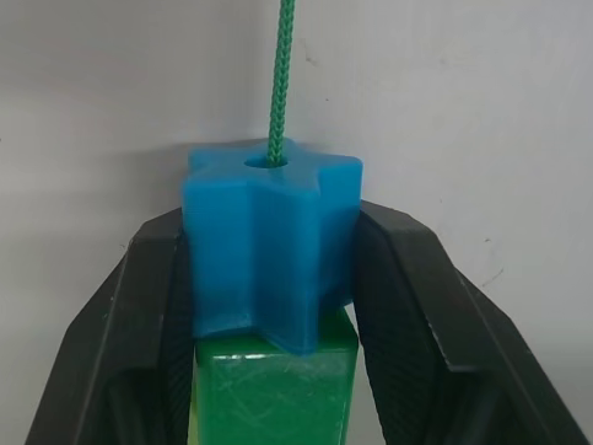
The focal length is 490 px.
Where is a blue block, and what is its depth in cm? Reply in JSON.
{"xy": [269, 230], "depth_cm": 7.9}
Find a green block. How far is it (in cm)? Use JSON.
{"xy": [271, 406], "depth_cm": 8.7}
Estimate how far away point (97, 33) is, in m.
0.100
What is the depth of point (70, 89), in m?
0.104
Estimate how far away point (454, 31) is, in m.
0.101
